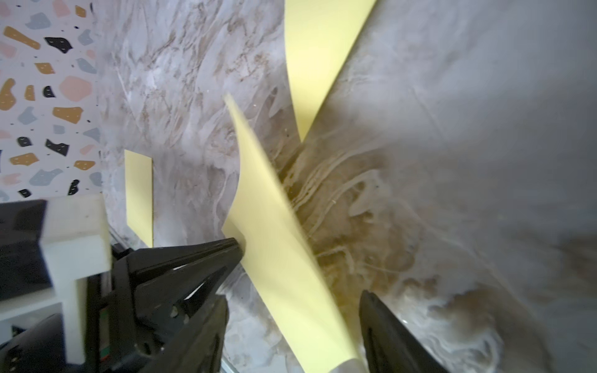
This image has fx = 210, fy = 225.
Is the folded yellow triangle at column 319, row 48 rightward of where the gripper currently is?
yep

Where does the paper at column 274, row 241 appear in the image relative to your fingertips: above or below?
In the image, the paper at column 274, row 241 is above the fingertips.

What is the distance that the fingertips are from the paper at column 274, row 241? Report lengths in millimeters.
75 mm.

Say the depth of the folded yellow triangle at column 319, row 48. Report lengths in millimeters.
122 mm from the camera.

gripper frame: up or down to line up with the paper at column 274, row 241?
It's down.

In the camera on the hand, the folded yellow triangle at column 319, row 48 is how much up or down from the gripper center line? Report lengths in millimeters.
100 mm up in the wrist view.

